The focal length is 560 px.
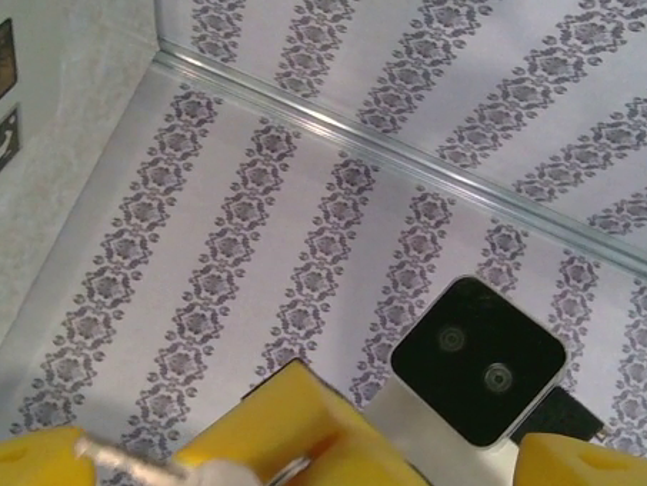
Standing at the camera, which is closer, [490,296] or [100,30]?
[490,296]

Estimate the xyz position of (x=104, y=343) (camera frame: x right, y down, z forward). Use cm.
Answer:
(-29.3, 13.5, 73.8)

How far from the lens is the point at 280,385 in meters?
0.112

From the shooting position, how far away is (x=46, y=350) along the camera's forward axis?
717 millimetres

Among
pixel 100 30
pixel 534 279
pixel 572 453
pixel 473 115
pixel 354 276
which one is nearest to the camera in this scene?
pixel 572 453

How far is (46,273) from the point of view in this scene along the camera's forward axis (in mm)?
743

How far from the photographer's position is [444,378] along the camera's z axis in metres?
0.177

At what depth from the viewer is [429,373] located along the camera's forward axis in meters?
0.178

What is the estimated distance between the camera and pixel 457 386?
0.175m

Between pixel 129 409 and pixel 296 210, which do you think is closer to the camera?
pixel 129 409

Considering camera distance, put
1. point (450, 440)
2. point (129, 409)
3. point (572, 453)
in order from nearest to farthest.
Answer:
point (572, 453) < point (450, 440) < point (129, 409)

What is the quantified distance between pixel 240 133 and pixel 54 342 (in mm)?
401

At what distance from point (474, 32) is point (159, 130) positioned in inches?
18.24

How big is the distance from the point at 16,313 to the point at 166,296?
195 mm

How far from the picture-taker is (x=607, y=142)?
2.441 ft

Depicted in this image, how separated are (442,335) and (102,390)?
65.5 cm

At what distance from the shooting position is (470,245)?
90.5cm

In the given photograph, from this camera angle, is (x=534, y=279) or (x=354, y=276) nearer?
(x=354, y=276)

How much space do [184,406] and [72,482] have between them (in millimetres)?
699

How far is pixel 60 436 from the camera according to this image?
0.083 m

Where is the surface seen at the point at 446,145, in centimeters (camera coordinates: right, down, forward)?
(18.5, -14.7, 86.0)

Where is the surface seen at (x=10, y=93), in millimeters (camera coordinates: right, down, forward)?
(-160, -76, 280)

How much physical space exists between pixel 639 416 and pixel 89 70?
0.933 meters
